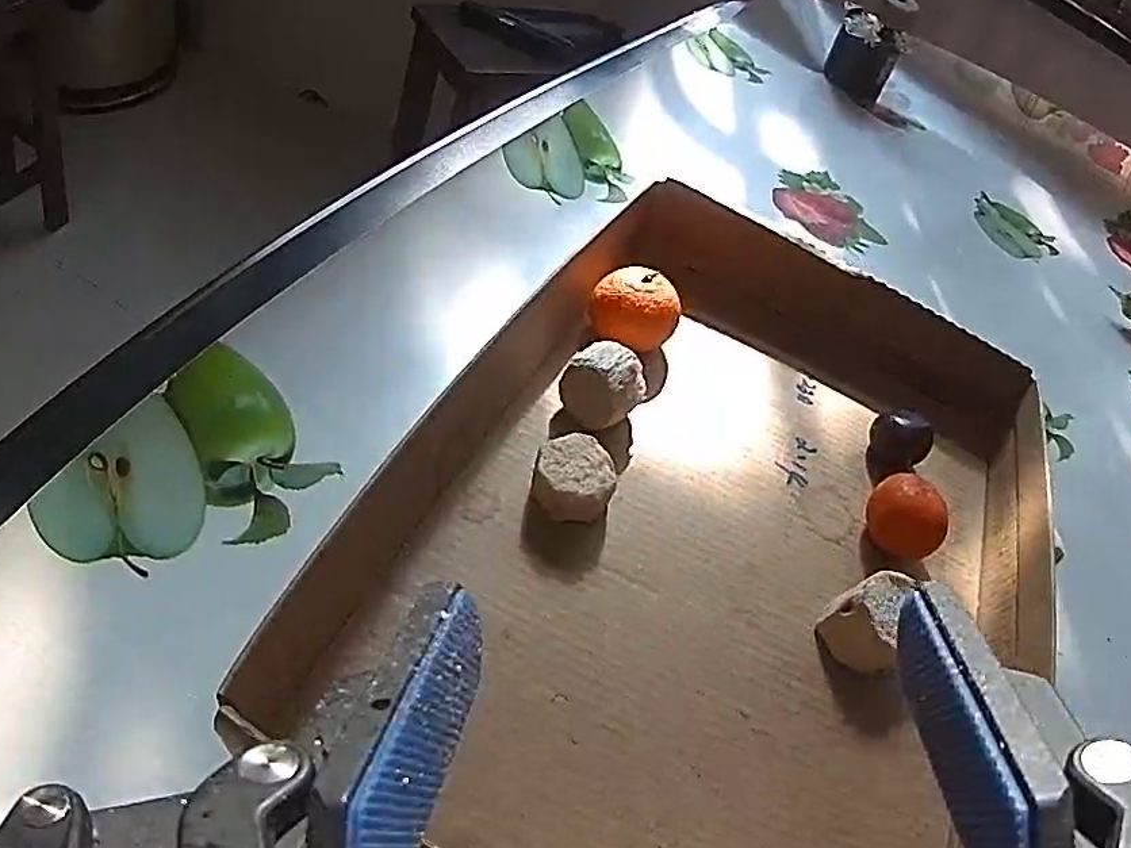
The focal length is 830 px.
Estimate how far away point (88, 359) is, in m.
1.051
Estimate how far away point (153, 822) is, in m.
0.066
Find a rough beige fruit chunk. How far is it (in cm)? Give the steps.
Position in the image: (570, 482)
Edge pixels: (564, 521), (585, 434)
Apparent span = √((585 - 564)² + (521 - 434)²) = 89 px
Real span ≈ 2.9 cm
Distance from the camera = focal length × real span / apparent span = 830 × 2.9 / 89 = 27.0 cm
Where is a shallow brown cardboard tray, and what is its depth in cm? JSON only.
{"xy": [667, 787], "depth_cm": 21.2}
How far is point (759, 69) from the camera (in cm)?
63.8
